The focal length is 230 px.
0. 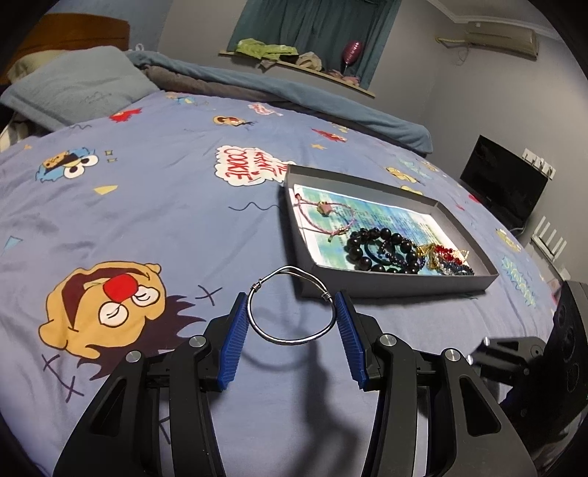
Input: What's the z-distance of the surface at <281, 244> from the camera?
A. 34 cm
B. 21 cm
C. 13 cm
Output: B
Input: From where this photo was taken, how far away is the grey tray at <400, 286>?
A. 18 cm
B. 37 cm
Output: A
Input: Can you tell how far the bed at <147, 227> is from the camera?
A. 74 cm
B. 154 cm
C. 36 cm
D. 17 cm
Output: D
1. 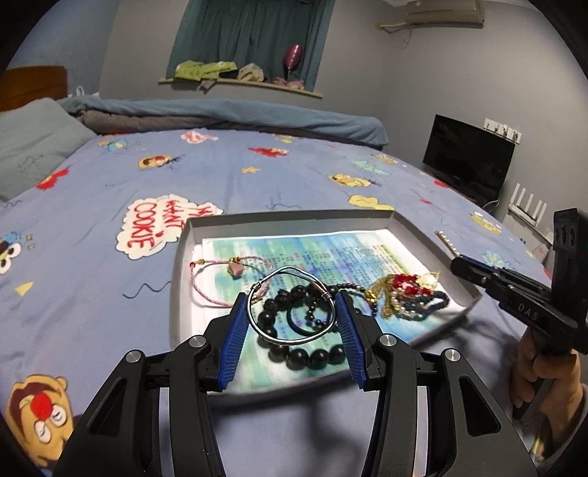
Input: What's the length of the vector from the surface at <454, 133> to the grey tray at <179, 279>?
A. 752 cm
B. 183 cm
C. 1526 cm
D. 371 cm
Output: B
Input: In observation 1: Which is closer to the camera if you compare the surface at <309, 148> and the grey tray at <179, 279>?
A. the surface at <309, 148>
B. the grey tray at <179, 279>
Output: B
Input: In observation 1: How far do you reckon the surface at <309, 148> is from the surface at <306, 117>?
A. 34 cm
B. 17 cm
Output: A
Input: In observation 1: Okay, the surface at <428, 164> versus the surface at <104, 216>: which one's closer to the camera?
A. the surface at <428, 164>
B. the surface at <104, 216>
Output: B
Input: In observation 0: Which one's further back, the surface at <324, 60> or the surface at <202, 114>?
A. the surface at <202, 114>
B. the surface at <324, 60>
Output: B
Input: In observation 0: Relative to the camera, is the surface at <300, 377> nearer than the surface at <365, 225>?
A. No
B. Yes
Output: B
